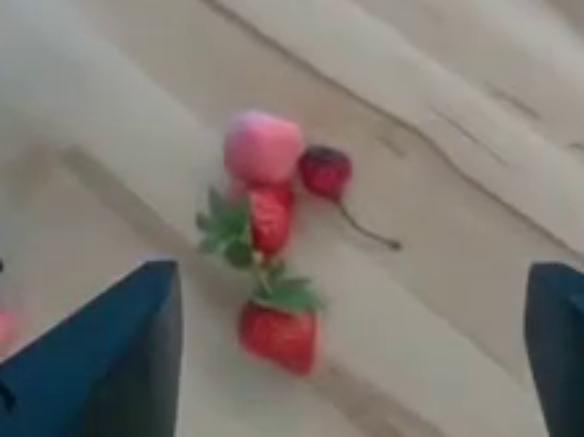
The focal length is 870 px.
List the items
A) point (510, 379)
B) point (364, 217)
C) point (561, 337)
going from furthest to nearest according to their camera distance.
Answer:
point (364, 217) → point (510, 379) → point (561, 337)

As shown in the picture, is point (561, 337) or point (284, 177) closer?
point (561, 337)

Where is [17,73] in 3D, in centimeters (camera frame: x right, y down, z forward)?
(-13.1, -7.0, 41.0)

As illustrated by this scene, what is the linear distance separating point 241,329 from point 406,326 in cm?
6.7

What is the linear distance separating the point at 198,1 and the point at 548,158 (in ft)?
0.578

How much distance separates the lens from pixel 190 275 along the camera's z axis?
37.4cm

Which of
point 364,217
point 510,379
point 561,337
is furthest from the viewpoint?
point 364,217

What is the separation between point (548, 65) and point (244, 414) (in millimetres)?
197

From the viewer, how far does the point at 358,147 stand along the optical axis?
1.241ft

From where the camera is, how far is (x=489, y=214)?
364 millimetres

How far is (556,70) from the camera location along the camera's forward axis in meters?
0.375

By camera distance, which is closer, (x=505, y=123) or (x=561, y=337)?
(x=561, y=337)

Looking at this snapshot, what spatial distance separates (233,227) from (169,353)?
0.258 metres

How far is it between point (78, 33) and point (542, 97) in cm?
21.7

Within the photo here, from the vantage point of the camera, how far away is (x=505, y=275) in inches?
14.04

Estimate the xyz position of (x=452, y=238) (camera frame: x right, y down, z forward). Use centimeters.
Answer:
(6.7, 0.8, 36.3)

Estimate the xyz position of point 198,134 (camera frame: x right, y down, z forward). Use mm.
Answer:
(-42, -38, 390)

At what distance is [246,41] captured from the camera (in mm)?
399

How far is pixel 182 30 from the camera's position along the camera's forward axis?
404mm

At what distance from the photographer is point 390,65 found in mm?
386

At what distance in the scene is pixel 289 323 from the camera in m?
0.338

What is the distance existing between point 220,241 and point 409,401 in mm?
101
